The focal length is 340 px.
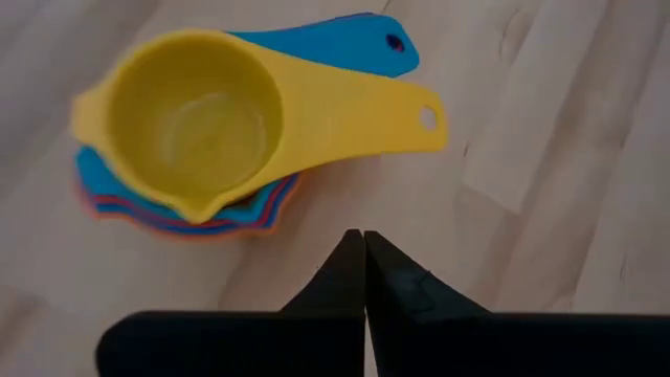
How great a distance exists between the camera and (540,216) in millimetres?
207

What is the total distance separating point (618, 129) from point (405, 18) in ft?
0.529

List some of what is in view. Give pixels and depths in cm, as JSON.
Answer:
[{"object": "yellow cup", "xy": [199, 115], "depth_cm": 13.6}, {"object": "light blue cup", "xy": [356, 42], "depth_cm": 14.3}]

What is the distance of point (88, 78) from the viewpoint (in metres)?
0.181

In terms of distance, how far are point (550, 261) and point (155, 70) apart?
0.229 meters

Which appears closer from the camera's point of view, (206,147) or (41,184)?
(206,147)

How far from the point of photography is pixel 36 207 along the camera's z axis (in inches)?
6.61

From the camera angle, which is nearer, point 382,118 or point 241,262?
point 382,118

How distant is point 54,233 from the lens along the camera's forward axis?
0.167m

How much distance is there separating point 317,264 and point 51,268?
131 millimetres

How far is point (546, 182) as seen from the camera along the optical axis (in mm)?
212

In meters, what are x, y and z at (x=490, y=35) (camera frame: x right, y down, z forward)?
(0.101, -0.104, 0.222)

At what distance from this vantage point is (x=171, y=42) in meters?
0.122

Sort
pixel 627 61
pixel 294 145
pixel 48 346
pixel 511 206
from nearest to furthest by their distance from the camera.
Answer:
pixel 294 145
pixel 48 346
pixel 511 206
pixel 627 61

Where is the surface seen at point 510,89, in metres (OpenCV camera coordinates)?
(0.112, -0.066, 0.218)

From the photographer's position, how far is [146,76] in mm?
124

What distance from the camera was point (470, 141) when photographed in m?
0.208

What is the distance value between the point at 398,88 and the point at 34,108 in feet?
0.612
